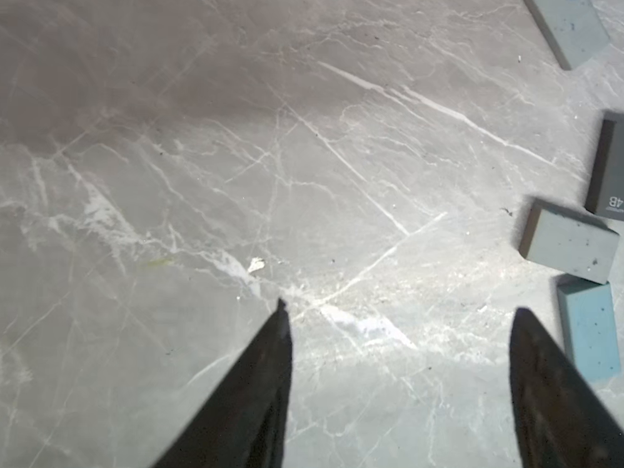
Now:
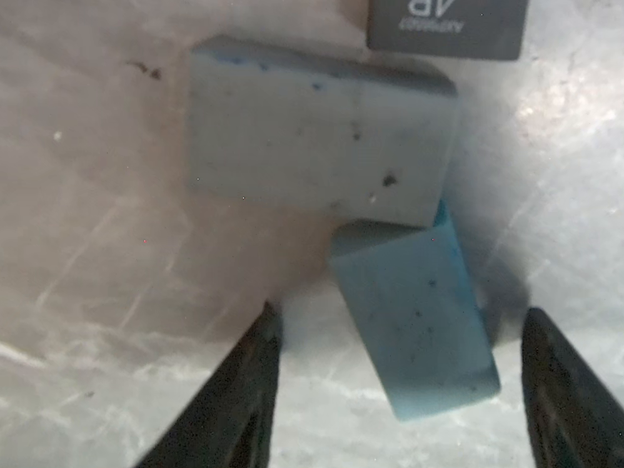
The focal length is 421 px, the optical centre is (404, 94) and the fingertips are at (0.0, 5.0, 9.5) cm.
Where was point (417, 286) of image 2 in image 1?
[597, 310]
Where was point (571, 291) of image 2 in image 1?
out of view
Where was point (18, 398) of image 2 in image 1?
[395, 367]
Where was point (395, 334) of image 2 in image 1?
[585, 333]
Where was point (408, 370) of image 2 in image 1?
[588, 354]
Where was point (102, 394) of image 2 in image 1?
[435, 369]
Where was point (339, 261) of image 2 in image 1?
[569, 297]
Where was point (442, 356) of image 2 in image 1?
[602, 347]
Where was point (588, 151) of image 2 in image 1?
out of view
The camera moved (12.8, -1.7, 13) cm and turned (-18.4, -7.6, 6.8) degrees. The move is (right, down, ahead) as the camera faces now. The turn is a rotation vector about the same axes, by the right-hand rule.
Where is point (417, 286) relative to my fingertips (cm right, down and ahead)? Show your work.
In image 1: (597, 310)
Lens distortion: small
Without the rotation = (597, 310) rotated by (18.4, 7.6, -6.8) degrees = (663, 142)
Shift in x = 663 - 417 = 246 px
Pixels from centre = 663 - 404 = 259 px
Depth = (focal length * move right - pixels from centre * move ahead) / shift = (421 * 12.8 - 259 * 13) / 246 = (5388.8 - 3367) / 246 = 2021.8 / 246 = 8.2 cm
Right of the camera ≈ 0.3 cm
Down from the camera ≈ 3.5 cm
From the fingertips = (right, down, depth) - fingertips = (0.3, 3.5, 8.2) - (0.0, 5.0, 9.5) = (0.3, -1.5, -1.3) cm
If I closed now, would that point be between the fingertips? no
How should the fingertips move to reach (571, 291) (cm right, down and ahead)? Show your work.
In image 1: out of view, so can't triangulate
Estimated depth ≈ 9.6 cm
Right of the camera ≈ 3.8 cm
Down from the camera ≈ 4.2 cm
From the fingertips = (right, down, depth) - fingertips = (3.8, 4.2, 9.6) - (0.0, 5.0, 9.5) = (3.8, -0.8, 0.1) cm
If I closed now, would that point be between the fingertips? maybe
